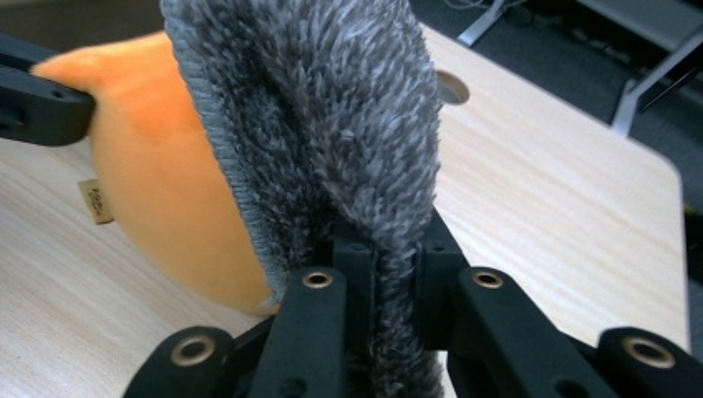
Relative to the camera, the spot at column 151, row 291 sits at a depth of 196 mm.
In camera coordinates, the spot at column 317, row 116 has a depth of 74 mm.
Along the camera's viewing axis, the spot at column 445, row 337 is 81 mm out.
With the spot at column 297, row 209 set to zero depth, the spot at column 246, row 320 sits at 110 mm.
The estimated depth of the spot at column 229, row 68 from the camera is 77 mm.
Along the camera's viewing axis, the spot at column 65, row 101 is 112 mm out.
In the real scene, the spot at column 65, row 101 and the spot at column 317, row 116 are separated by 92 mm, point to point.
The distance from the spot at column 229, row 68 to the spot at column 445, row 337 is 76 mm.
